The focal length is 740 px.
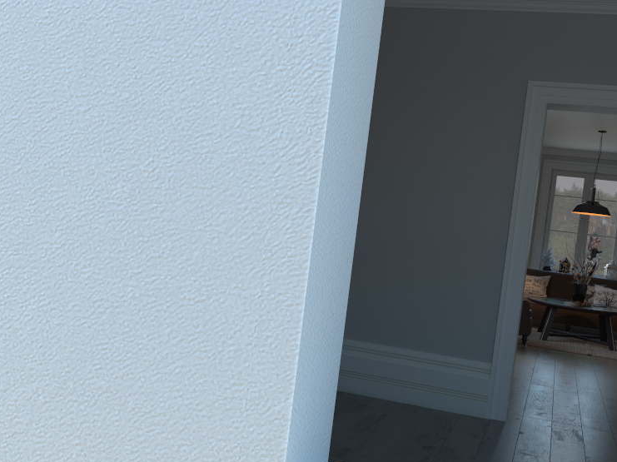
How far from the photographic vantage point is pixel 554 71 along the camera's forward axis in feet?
15.4

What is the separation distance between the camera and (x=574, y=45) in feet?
15.2

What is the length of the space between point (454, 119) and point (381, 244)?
966 mm

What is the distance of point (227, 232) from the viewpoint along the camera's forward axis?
966 mm

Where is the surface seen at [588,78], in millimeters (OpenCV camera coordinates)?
(1770, -964, 4614)

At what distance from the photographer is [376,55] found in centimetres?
111

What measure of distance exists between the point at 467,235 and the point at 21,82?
4.03m

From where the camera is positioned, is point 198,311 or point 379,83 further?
point 379,83

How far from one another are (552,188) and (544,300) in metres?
2.86

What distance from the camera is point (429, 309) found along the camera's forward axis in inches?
193

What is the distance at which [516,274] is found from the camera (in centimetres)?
471

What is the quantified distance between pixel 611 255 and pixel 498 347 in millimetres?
7414

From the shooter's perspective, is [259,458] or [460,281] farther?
[460,281]

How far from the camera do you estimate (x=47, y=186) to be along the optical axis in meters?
1.06

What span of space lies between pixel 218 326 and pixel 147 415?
0.16 metres

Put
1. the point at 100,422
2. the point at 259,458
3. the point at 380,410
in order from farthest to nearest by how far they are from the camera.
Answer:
1. the point at 380,410
2. the point at 100,422
3. the point at 259,458

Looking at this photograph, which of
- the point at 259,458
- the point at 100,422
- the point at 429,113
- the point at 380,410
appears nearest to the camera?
the point at 259,458

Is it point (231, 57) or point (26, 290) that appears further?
point (26, 290)

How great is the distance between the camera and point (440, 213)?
193 inches

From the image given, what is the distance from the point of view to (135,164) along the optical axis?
1014 mm

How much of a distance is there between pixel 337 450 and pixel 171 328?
2.90 m

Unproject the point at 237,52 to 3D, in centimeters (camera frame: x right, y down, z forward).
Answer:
(-9, -23, 97)

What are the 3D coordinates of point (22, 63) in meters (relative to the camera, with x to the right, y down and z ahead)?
(-0.41, -0.24, 1.08)
